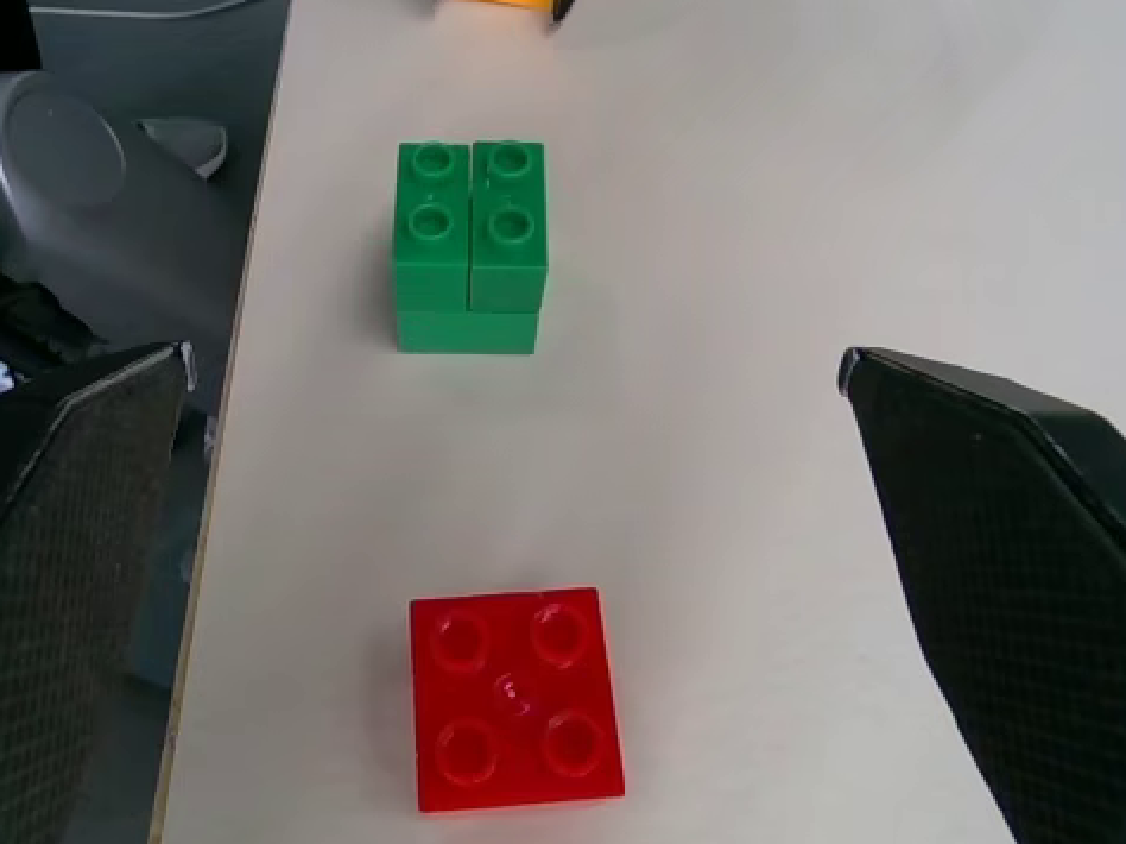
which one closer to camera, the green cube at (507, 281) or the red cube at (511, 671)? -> red cube
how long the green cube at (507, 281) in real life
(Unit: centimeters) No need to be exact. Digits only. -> 4
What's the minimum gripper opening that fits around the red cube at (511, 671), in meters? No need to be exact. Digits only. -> 0.03
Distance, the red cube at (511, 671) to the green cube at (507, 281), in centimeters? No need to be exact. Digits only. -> 8
